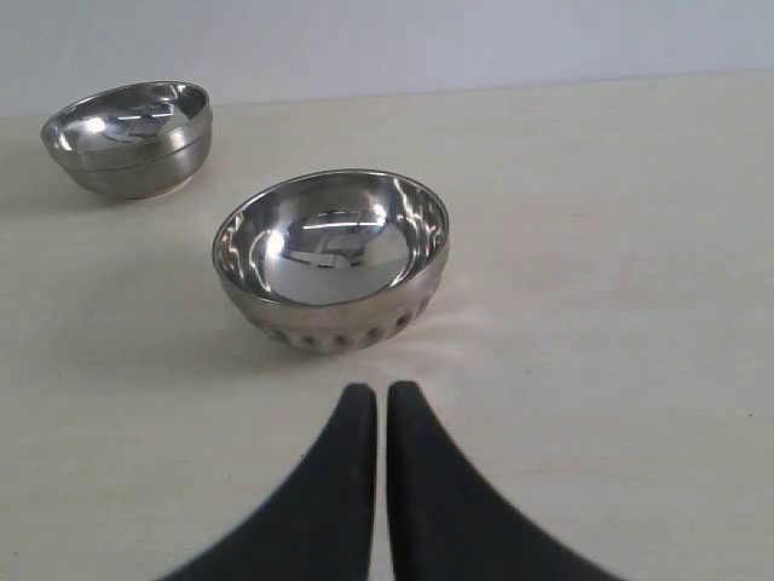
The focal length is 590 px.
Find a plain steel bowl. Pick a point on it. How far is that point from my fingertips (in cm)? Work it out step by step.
Where the fingertips would meet: at (382, 423), depth: about 12.0 cm
Plain steel bowl: at (329, 259), depth: about 36.4 cm
Forward = object depth - fingertip depth = 36.4 - 12.0 = 24.4 cm
Right of the fingertips: about -3.3 cm
Down from the fingertips: about -3.5 cm
Distance = sqrt(forward^2 + right^2 + down^2) = sqrt(24.4^2 + (-3.3)^2 + (-3.5)^2) = 24.9 cm
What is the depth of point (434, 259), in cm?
31.8
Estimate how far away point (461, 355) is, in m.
0.349
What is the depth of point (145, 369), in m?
0.363
